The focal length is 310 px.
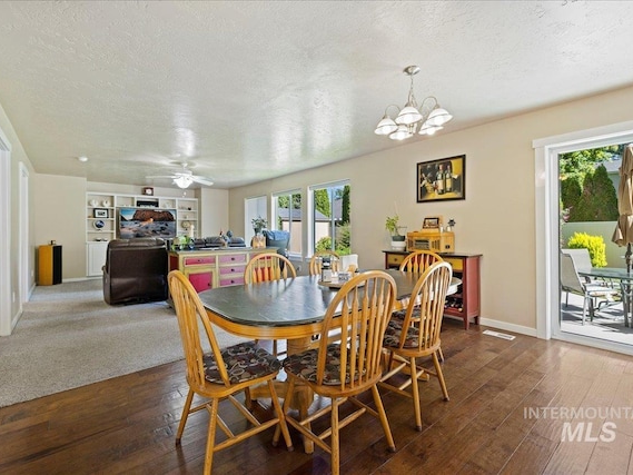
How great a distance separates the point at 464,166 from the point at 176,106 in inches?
135

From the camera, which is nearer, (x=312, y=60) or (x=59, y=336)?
(x=312, y=60)

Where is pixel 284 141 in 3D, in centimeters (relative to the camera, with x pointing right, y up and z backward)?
(-47, 135, -441)

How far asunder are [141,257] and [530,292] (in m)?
5.17

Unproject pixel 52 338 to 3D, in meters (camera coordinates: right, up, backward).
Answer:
(-2.82, -1.08, -3.23)

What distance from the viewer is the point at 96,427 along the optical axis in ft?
5.87

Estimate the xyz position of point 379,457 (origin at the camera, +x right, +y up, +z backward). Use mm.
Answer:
(317, -1114, -1595)

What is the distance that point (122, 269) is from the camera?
15.0ft

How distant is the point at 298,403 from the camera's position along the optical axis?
6.25ft

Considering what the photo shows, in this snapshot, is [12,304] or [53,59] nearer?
[53,59]

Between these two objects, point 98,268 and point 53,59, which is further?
point 98,268

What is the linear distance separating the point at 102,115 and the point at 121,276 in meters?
2.38

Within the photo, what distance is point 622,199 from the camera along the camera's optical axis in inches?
121

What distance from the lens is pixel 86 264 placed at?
7.21 meters

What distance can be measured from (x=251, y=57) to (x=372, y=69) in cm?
93

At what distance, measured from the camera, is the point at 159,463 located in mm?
1517

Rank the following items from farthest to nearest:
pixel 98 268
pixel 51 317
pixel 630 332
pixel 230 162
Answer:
pixel 98 268, pixel 230 162, pixel 51 317, pixel 630 332

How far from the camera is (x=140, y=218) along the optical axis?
26.6 feet

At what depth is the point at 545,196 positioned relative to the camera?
11.1ft

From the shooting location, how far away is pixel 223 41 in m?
2.07

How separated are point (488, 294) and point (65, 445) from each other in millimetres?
4082

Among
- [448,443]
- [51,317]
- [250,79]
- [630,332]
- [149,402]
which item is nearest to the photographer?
[448,443]

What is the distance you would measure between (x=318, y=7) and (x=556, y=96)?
2.59 meters
